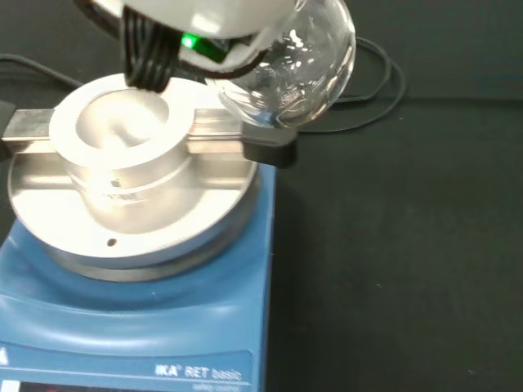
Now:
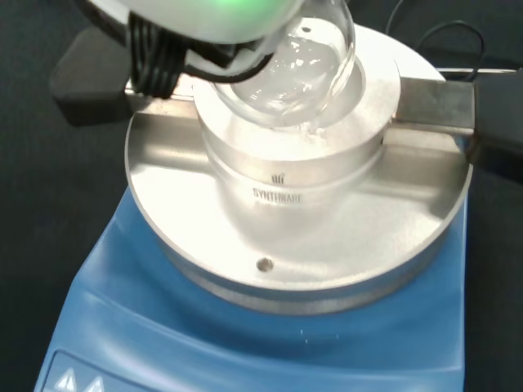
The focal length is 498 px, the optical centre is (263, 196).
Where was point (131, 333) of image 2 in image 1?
[24, 314]
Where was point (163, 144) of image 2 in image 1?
[36, 173]
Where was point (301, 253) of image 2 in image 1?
[138, 232]
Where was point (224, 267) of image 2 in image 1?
[83, 249]
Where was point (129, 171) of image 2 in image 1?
[11, 195]
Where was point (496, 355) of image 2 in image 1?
[316, 300]
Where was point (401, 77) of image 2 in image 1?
[195, 109]
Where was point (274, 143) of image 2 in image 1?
[108, 159]
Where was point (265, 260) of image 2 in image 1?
[112, 239]
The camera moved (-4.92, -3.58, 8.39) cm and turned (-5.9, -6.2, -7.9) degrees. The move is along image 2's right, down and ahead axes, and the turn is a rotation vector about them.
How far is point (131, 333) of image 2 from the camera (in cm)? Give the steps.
In image 1: (24, 314)
Lens distortion: small
Without the rotation = (24, 314) rotated by (5.9, 6.2, 7.9) degrees = (81, 229)
Disparity in y = 229 - 333 = -104 px
Pixels from centre = 229 - 196 = 33 px
Depth = (focal length * move down - pixels from centre * move ahead) / disparity = (498 * (-3.58) - 33 * 8.39) / (-104) = (-1782.84 - 276.87) / (-104) = -2059.71 / (-104) = 19.8 cm
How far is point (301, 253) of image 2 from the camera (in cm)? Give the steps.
In image 1: (138, 232)
Lens distortion: small
Without the rotation = (138, 232) rotated by (5.9, 6.2, 7.9) degrees = (194, 167)
Disparity in x = 194 - 301 = -107 px
Pixels from centre = 194 - 263 = -69 px
Depth = (focal length * move right - pixels from centre * move ahead) / disparity = (498 * (-4.92) - (-69) * 8.39) / (-107) = (-2450.16 - (-578.91)) / (-107) = -1871.25 / (-107) = 17.5 cm
